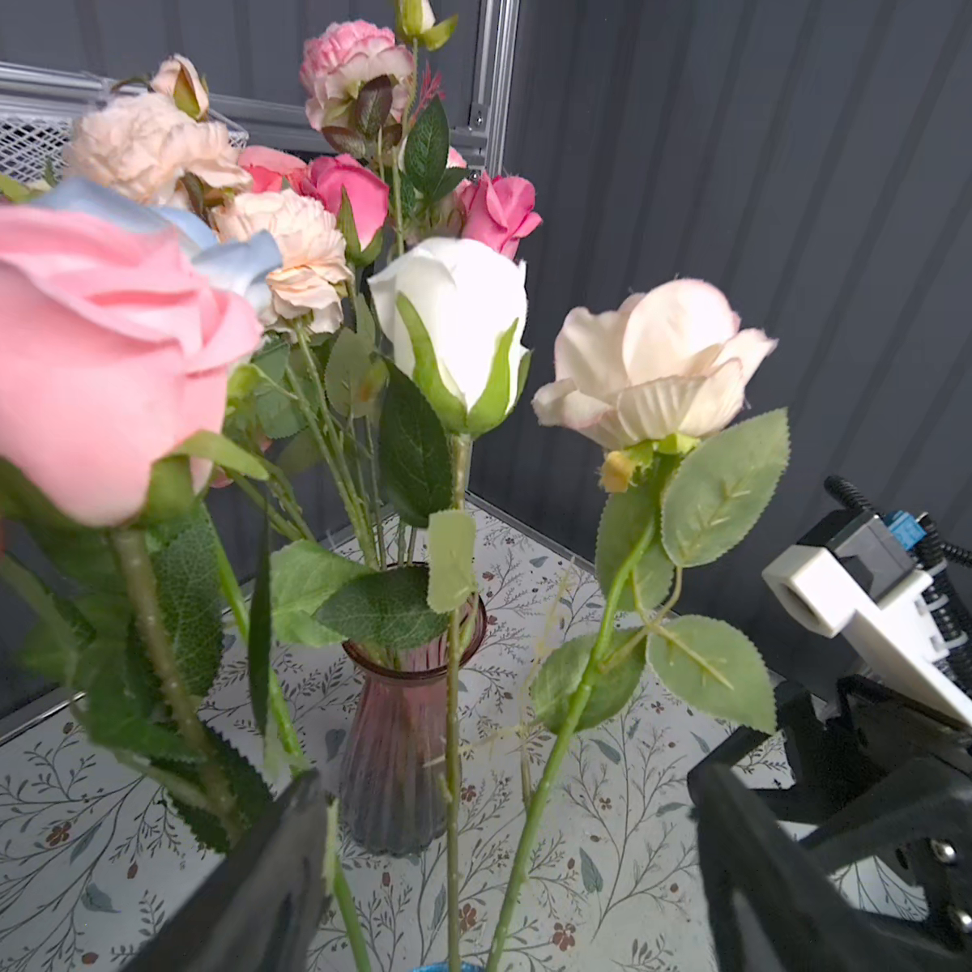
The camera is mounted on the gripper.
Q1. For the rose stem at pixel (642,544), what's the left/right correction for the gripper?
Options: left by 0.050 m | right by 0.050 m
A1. right by 0.050 m

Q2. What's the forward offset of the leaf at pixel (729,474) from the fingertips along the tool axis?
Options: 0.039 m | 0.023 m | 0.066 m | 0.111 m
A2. 0.111 m

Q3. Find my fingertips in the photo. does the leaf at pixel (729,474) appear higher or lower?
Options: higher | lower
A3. higher

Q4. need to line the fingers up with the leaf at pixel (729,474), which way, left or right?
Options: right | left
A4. right

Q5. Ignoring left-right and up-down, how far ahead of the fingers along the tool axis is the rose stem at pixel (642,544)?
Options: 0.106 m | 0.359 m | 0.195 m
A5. 0.106 m

